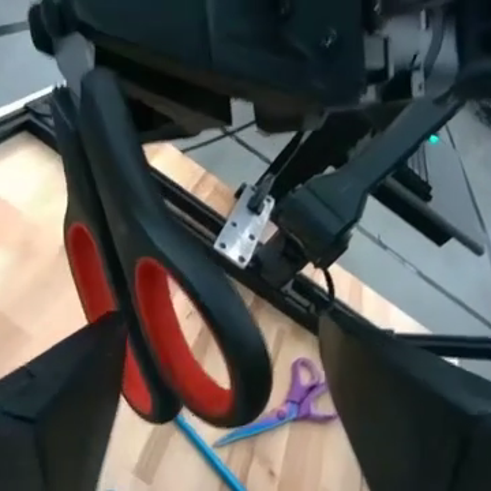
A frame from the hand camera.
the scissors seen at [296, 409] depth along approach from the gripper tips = 29 centimeters
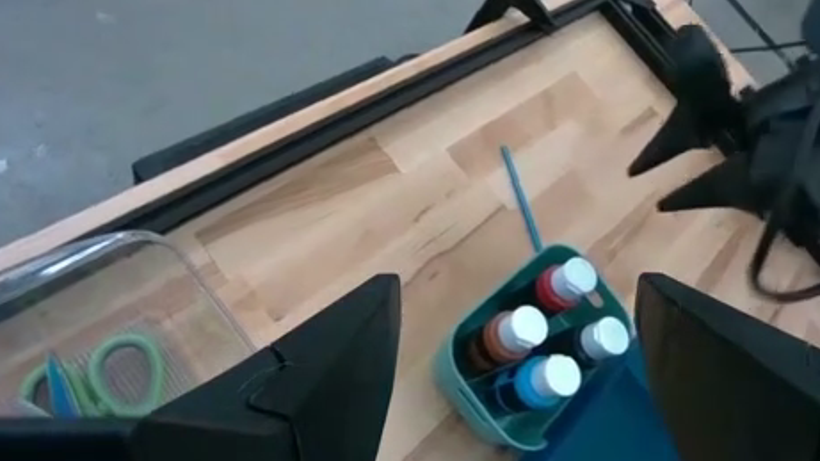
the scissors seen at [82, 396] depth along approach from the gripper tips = 18 centimeters
